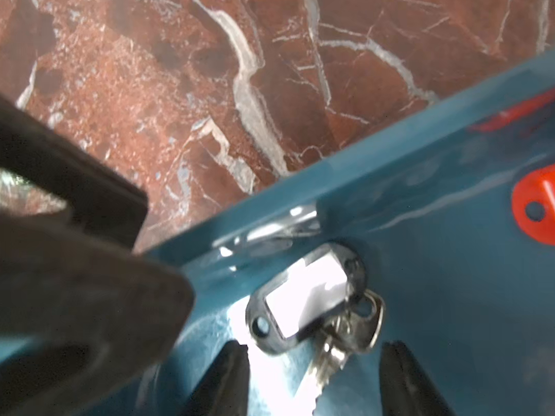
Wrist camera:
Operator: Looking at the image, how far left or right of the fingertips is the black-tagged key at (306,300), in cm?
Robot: left by 0.3
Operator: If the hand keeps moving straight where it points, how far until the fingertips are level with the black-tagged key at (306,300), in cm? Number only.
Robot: 2.3
